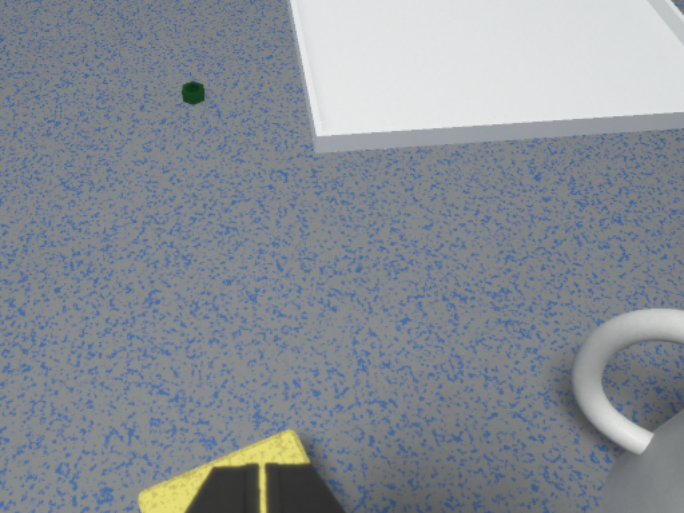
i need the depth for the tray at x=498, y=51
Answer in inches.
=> 16.2 inches
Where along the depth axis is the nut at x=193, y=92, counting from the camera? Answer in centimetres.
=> 36.9 centimetres
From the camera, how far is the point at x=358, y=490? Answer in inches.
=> 9.2 inches
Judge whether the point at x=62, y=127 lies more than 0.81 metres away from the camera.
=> no
